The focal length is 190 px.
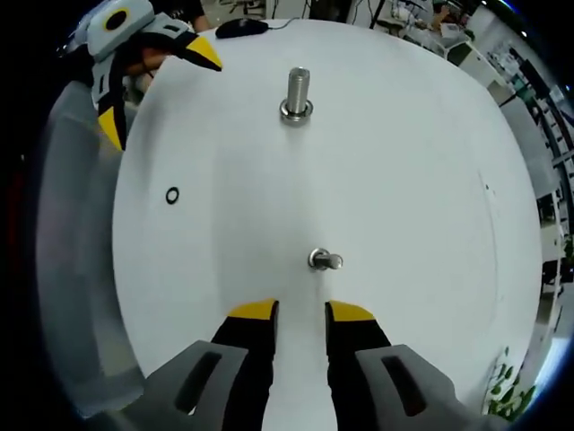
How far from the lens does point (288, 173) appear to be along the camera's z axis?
182mm

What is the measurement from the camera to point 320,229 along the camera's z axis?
0.173m

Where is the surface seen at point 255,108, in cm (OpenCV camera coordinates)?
(-4.6, -13.3, 19.6)

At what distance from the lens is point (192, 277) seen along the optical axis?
15.7 centimetres

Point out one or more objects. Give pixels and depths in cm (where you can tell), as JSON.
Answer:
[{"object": "small washer", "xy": [171, 194], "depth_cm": 17.0}, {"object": "small bolt", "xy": [325, 260]}]

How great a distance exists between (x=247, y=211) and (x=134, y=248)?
0.473 ft

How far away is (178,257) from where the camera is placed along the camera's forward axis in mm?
160

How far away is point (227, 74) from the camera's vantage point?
208mm

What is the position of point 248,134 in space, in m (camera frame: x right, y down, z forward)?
(-0.049, -0.092, 0.188)

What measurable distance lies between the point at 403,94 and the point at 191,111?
12.57 inches

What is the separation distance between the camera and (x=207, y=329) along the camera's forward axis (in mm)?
148

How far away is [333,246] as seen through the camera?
6.74 inches

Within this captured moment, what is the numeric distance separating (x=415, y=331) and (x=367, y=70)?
38.6 centimetres

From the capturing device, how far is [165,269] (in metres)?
0.156

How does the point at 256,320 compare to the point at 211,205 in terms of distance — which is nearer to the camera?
the point at 256,320

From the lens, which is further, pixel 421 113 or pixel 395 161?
pixel 421 113

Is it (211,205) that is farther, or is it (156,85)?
(156,85)

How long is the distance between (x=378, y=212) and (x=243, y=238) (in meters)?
0.134
